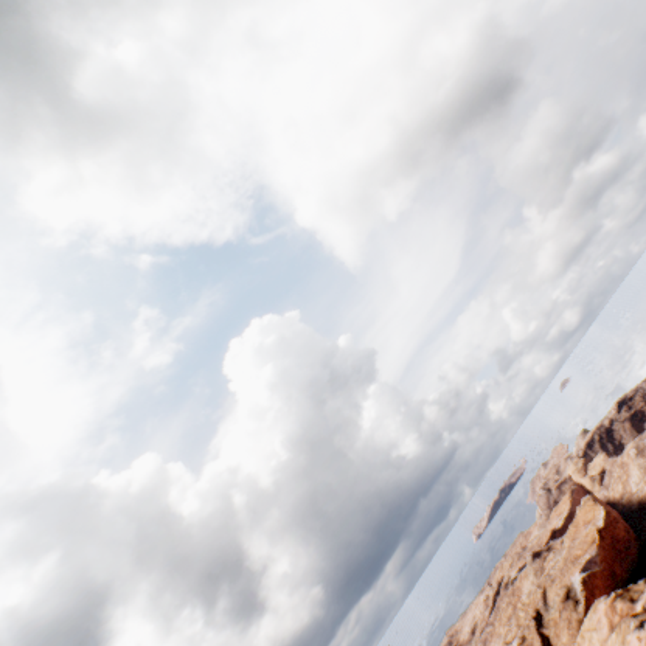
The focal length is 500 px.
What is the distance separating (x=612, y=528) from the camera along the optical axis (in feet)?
233

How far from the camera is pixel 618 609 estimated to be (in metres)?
45.7

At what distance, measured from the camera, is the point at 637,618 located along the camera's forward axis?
35256mm

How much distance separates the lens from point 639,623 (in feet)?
112

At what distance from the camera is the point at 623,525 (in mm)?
72940

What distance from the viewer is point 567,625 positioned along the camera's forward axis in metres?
61.2

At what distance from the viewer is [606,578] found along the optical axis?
63486 mm

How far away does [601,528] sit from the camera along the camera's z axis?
70246 millimetres
